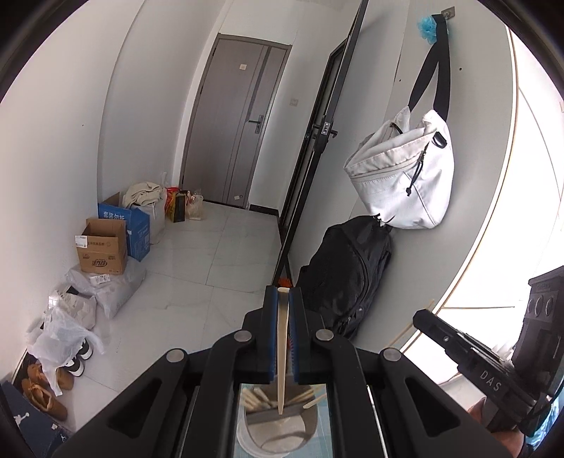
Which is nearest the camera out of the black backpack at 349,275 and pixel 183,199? The black backpack at 349,275.
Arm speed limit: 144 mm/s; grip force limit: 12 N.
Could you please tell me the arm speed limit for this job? 144 mm/s
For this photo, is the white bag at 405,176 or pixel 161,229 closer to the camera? The white bag at 405,176.
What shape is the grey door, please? A tall rectangle
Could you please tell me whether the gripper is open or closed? Nearly closed, around a stick
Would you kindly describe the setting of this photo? It is an indoor entryway or hallway with a pale tiled floor and a grey door at the end.
